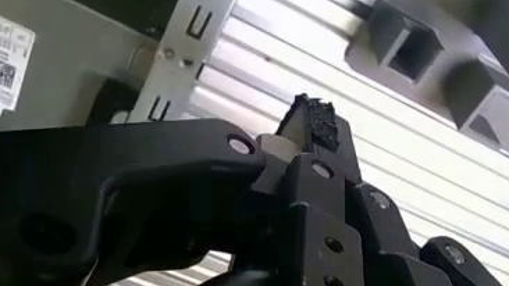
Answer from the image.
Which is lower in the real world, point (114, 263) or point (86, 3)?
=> Point (86, 3)
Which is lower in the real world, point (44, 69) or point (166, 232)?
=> Point (44, 69)
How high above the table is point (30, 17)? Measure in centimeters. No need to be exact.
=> 15 cm
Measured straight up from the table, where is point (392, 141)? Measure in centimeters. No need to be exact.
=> 0 cm
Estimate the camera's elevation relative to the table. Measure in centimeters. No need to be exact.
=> 34 cm
